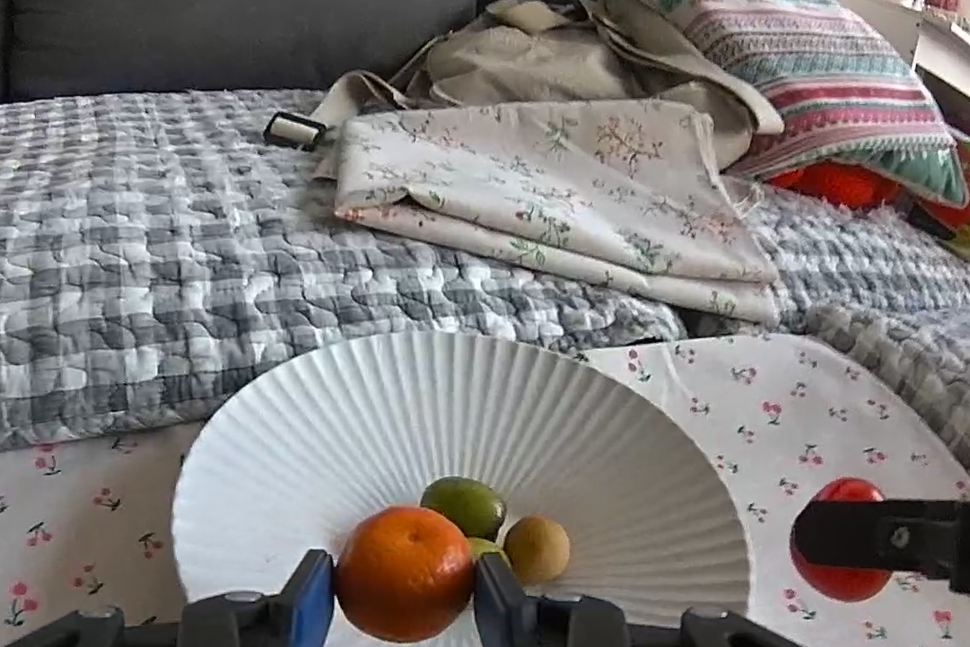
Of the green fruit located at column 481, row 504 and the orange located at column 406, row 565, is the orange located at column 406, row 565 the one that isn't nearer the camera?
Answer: no
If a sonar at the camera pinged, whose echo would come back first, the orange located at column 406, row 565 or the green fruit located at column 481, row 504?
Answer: the orange
